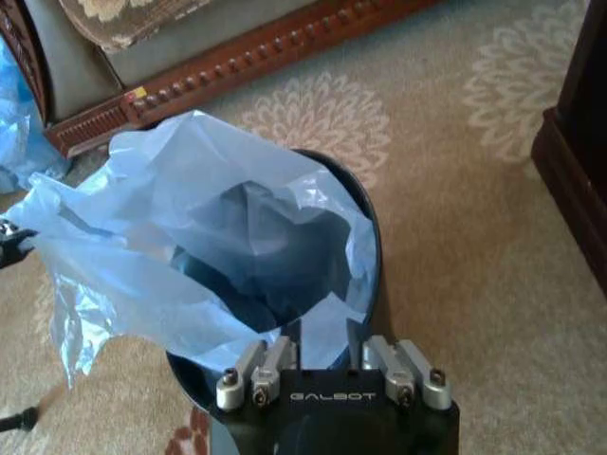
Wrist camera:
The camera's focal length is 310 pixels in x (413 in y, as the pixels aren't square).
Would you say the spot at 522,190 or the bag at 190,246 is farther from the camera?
The spot at 522,190
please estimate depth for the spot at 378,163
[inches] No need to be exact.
25 in
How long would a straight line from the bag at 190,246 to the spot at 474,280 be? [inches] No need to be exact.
16 in
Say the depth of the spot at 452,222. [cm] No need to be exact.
54 cm
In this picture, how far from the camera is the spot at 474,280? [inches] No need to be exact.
19 in
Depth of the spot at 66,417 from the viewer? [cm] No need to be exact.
59 cm
